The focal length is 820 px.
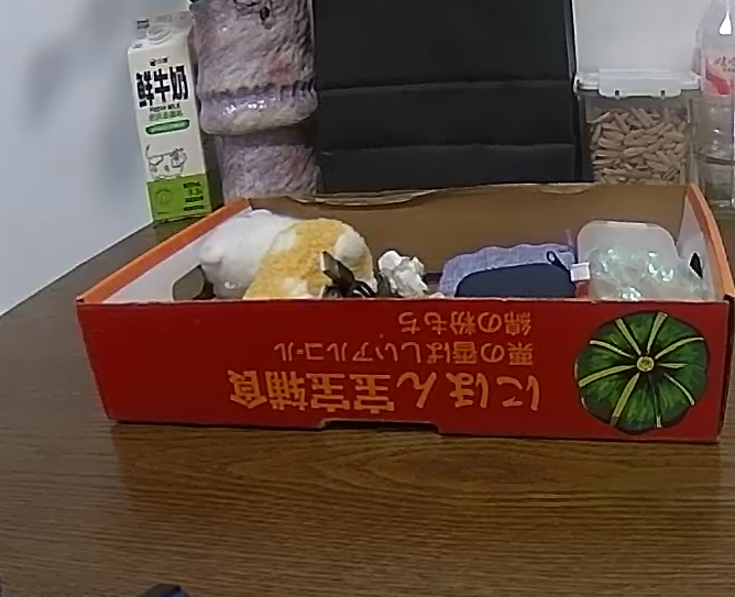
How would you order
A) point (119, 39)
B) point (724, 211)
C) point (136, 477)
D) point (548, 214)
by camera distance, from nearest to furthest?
point (136, 477), point (548, 214), point (724, 211), point (119, 39)

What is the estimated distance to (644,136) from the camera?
732mm

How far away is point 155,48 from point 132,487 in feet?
2.030

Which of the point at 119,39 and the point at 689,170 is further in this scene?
the point at 119,39

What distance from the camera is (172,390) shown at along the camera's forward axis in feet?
1.377

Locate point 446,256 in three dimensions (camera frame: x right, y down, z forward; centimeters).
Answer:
(5.6, -3.0, 58.8)

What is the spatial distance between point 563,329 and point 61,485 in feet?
0.847

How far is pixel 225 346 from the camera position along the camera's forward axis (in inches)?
15.68

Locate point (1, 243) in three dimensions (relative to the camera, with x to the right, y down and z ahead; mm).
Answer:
(-547, -93, 1138)

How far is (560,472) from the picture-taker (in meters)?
0.345

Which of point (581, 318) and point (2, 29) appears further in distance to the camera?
point (2, 29)

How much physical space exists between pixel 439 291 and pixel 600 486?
236 millimetres

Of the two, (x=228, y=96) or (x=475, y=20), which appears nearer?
(x=475, y=20)

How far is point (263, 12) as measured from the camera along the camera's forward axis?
0.792 meters

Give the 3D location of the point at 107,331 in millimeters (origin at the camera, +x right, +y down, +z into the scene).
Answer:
(-137, 15, 417)

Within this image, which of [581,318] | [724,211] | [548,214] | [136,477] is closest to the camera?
[581,318]

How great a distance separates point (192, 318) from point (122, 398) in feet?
0.244

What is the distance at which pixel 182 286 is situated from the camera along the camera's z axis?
50.6cm

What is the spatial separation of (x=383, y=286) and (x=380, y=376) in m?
0.180

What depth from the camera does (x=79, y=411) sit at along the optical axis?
468 millimetres

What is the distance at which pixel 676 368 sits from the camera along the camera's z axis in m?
0.337

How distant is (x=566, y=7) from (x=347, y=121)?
9.58 inches

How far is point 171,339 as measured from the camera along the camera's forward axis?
15.97 inches
